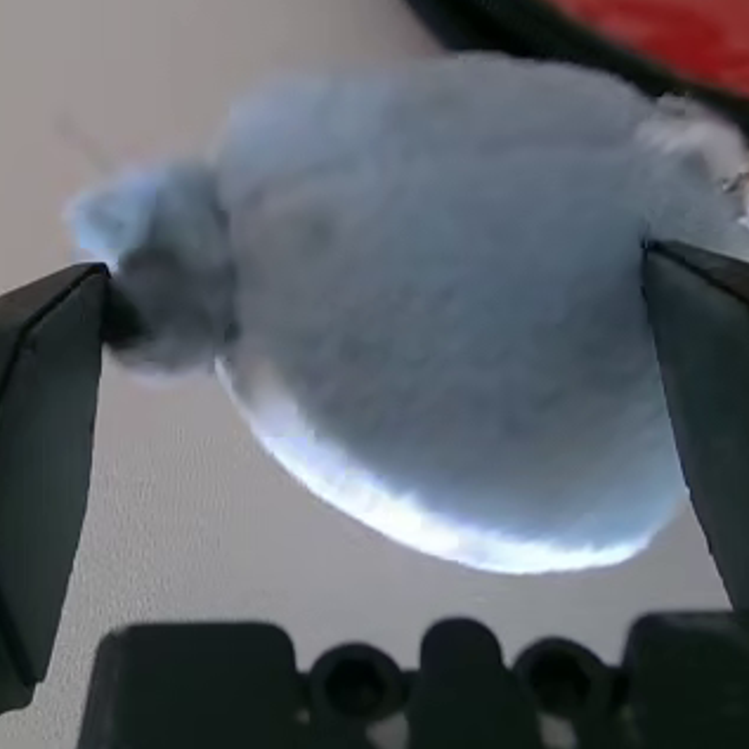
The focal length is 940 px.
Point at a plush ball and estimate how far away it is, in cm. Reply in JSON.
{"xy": [398, 258], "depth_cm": 12.1}
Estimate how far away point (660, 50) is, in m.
0.212
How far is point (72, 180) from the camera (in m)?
0.195
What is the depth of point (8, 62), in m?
0.207
